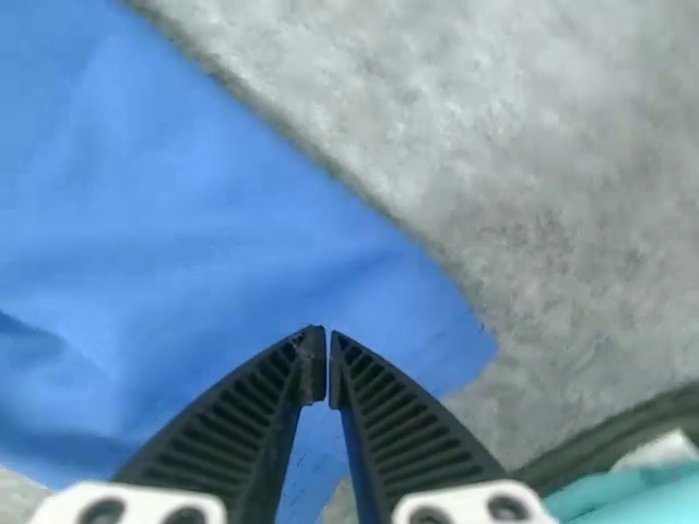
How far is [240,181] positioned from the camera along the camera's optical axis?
0.544 feet

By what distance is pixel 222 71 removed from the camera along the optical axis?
15.4 cm

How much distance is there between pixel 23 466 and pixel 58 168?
4.63 inches

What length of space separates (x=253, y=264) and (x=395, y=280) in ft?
0.17

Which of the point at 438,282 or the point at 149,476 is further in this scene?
the point at 438,282

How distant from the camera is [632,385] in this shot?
200 millimetres

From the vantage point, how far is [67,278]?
173 millimetres

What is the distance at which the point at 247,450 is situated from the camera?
0.288 ft

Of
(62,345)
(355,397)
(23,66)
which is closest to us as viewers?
(355,397)

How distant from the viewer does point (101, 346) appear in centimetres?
18.2

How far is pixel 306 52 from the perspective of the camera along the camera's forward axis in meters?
0.15

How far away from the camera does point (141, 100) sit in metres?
0.16

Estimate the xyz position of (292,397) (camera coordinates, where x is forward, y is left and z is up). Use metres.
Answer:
(0.112, 0.015, -0.031)

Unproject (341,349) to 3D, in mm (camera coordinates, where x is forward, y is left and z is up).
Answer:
(127, 5, -23)

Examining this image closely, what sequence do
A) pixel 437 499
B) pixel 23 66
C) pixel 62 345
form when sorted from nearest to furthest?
pixel 437 499 → pixel 23 66 → pixel 62 345

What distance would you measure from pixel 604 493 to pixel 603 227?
9.6 centimetres

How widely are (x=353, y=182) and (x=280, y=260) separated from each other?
3.8 centimetres

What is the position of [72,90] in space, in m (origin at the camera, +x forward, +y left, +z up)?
(0.154, 0.089, 0.054)

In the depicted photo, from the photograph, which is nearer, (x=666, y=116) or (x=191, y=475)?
(x=191, y=475)

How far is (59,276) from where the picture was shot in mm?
173

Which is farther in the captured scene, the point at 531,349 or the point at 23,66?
the point at 531,349

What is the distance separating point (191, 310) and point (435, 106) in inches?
4.39

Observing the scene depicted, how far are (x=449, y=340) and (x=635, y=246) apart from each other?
7.5 cm
